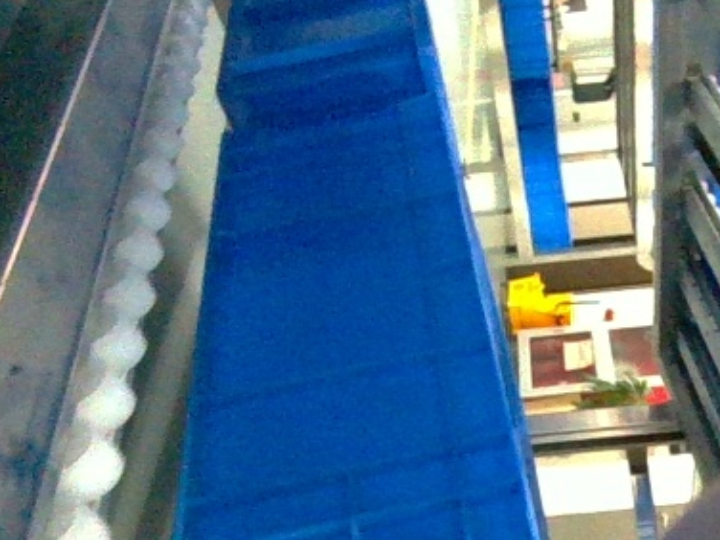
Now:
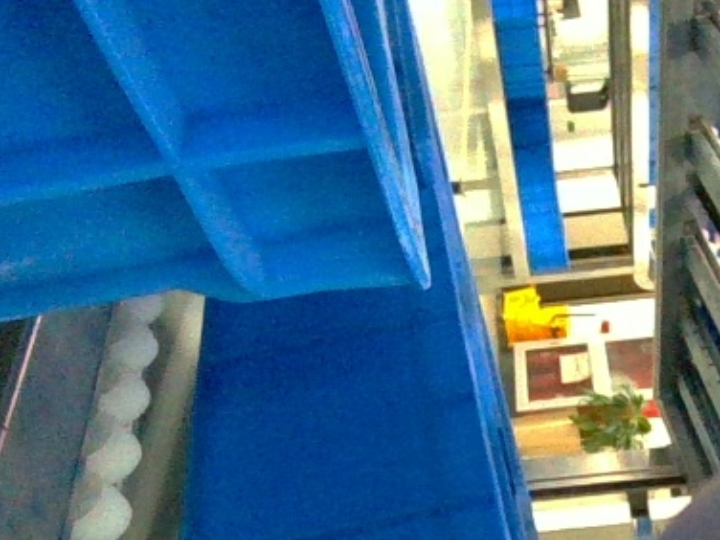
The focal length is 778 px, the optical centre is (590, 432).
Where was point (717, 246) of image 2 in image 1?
[715, 196]
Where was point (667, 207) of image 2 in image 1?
[666, 157]
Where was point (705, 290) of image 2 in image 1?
[703, 239]
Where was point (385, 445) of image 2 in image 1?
[386, 304]
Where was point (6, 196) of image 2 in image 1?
out of view
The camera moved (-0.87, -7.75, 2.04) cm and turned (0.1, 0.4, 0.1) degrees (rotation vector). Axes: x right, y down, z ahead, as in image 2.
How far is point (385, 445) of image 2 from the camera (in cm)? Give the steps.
Same point in image 1: (386, 304)
Lens distortion: small
With the camera's turn undone = (386, 304) rotated by (-0.1, -0.4, -0.1) degrees = (380, 306)
Shift in y = 306 - 445 = -139 px
Pixels from centre = 306 - 432 = -126 px
Depth = (focal length × move down - pixels from centre × move ahead) / shift = (778 × (-7.75) - (-126) × 2.04) / (-139) = (-6029.5 - (-257.04)) / (-139) = -5772.46 / (-139) = 41.5 cm
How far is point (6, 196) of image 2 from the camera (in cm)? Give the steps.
Same point in image 1: out of view, so can't triangulate
Estimated depth ≈ 10.0 cm
